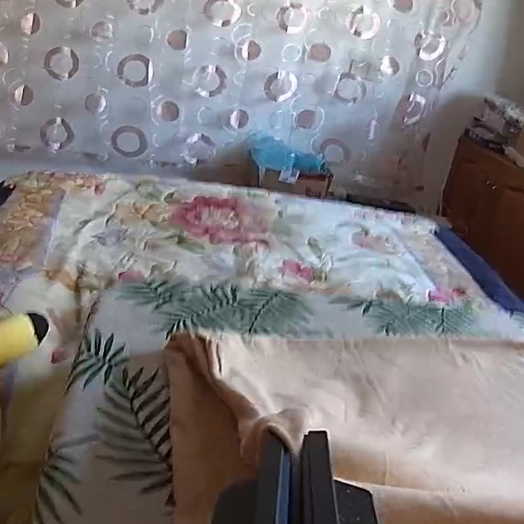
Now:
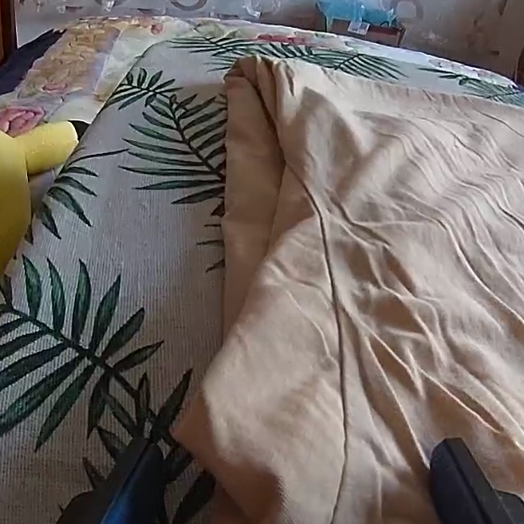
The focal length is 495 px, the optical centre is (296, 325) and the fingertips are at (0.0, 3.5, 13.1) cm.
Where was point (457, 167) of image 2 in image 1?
[346, 436]
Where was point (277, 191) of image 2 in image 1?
[210, 486]
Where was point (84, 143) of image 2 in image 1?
[62, 424]
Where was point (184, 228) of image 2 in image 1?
[148, 519]
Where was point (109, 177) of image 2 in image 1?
[87, 466]
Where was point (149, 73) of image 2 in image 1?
[103, 337]
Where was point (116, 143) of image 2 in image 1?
[87, 428]
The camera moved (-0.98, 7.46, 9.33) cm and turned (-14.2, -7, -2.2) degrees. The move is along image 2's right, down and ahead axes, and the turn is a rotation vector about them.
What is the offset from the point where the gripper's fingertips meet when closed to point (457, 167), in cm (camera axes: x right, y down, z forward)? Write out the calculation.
In image 1: (346, 436)
Lens distortion: too large to triangulate
Estimated depth ≈ 22.7 cm
Right of the camera ≈ 8.0 cm
Down from the camera ≈ -7.9 cm
Offset = (right, down, depth) − fingertips = (8.0, -7.9, 22.7) − (0.0, 3.5, 13.1) = (8.0, -11.4, 9.6) cm
Between the fingers? no
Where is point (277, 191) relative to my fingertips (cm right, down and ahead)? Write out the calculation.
In image 1: (210, 486)
Lens distortion: too large to triangulate
Estimated depth ≈ 18.9 cm
Right of the camera = (x − centre x) × depth ÷ focal length = (277 − 296) × 18.9 ÷ 495 = -0.7 cm
Down from the camera = (y − centre y) × depth ÷ focal length = (191 − 325) × 18.9 ÷ 495 = -5.1 cm
Offset = (right, down, depth) − fingertips = (-0.7, -5.1, 18.9) − (0.0, 3.5, 13.1) = (-0.7, -8.6, 5.8) cm
Between the fingers? no
